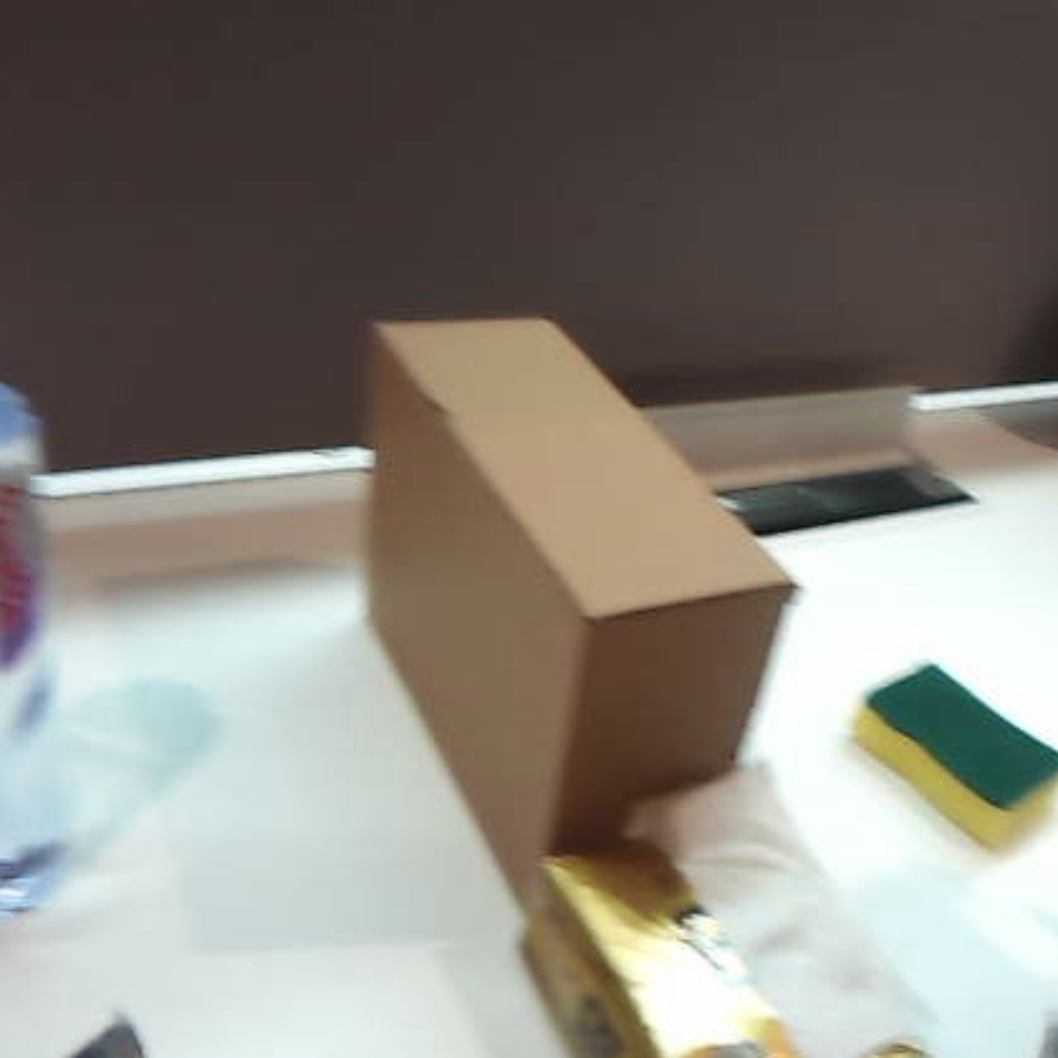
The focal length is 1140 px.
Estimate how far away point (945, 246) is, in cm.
91.2
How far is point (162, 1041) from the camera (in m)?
0.418
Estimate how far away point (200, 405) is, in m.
0.663
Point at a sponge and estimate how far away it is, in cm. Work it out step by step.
Location: (975, 768)
Edges: (872, 694), (1044, 814)
Size in the image = sqrt((1044 - 872)^2 + (814 - 694)^2) = 210 px
Real size ≈ 11.0 cm
Depth = focal length * real size / size in the image = 1140 * 11.0 / 210 = 59.7 cm
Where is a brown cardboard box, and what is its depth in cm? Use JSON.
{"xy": [571, 607], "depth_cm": 40.0}
